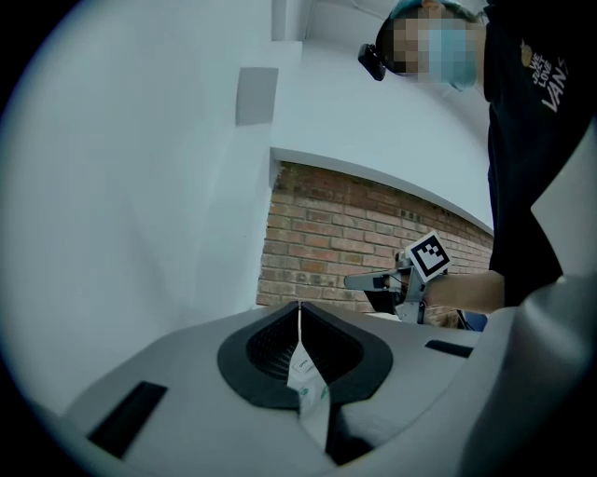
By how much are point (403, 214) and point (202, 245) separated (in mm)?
983

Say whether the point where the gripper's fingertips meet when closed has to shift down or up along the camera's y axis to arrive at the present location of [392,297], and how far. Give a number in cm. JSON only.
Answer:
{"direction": "down", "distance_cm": 5.9}

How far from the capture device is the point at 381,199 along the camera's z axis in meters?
0.70

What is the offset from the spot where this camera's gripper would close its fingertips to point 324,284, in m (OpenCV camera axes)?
(0.110, 0.165, 0.526)

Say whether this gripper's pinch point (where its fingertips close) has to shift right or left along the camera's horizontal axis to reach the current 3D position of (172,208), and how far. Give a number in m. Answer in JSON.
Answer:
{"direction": "left", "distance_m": 0.309}

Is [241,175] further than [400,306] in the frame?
Yes

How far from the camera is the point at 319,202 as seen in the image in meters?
0.67

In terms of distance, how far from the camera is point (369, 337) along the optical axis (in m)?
0.06

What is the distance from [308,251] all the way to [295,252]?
0.06 meters

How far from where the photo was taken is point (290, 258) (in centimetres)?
63.1

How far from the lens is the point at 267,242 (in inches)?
24.67

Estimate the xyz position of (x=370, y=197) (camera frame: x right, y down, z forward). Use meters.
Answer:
(0.388, -0.223, 0.698)

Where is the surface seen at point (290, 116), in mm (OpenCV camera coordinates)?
(-38, -558, 529)

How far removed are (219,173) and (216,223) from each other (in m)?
0.18

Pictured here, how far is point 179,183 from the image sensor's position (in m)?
0.27

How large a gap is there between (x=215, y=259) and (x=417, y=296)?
508 mm

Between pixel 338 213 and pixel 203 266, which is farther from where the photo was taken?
pixel 338 213

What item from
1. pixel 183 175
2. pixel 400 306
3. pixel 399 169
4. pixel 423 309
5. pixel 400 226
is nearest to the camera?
pixel 423 309

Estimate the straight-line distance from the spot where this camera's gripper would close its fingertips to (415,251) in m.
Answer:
0.20

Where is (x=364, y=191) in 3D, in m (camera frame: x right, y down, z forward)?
(0.350, -0.251, 0.697)

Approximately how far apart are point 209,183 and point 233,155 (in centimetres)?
14.2

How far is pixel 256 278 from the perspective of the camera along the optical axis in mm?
597

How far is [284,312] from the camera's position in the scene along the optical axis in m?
0.09

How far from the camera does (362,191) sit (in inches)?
27.38

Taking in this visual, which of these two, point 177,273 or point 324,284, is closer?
point 177,273

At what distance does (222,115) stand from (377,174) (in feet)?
2.20

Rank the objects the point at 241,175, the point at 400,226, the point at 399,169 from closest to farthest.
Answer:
the point at 241,175 → the point at 399,169 → the point at 400,226
